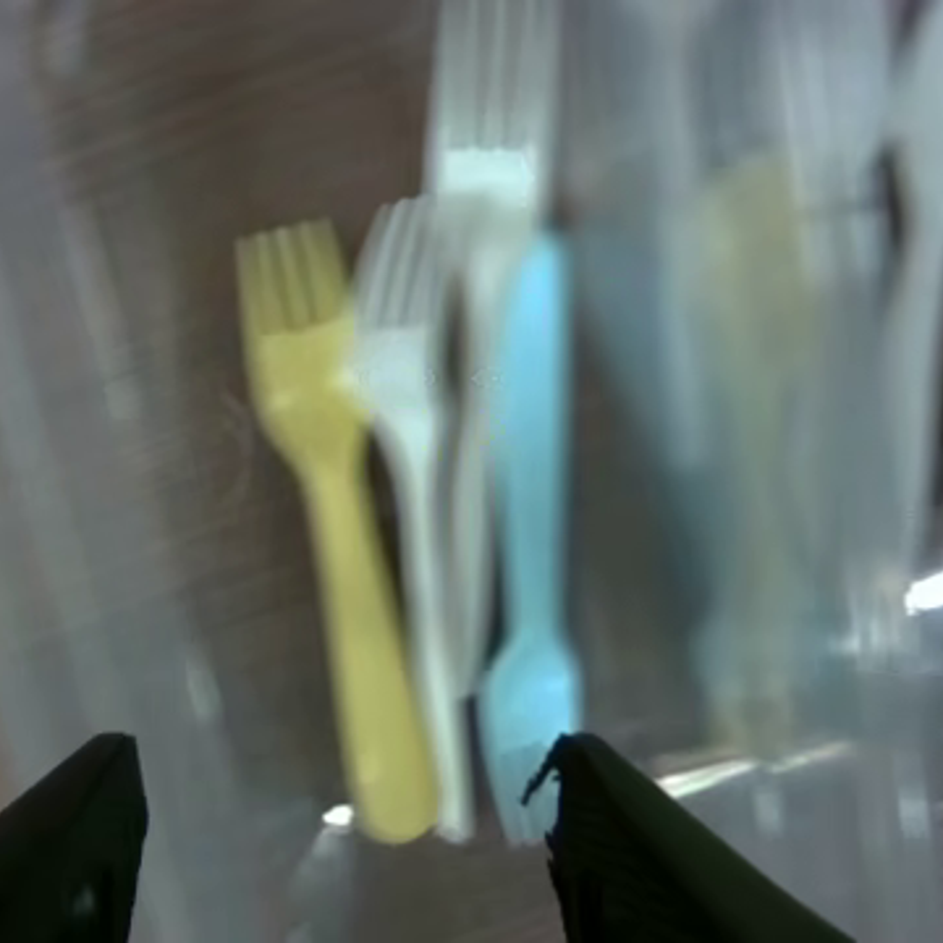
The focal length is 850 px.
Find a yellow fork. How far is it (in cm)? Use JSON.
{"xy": [292, 286], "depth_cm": 20.9}
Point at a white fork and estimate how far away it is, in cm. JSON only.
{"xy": [402, 265], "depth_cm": 21.0}
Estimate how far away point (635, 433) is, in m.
0.22
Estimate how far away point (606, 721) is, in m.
0.23
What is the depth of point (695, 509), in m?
0.23
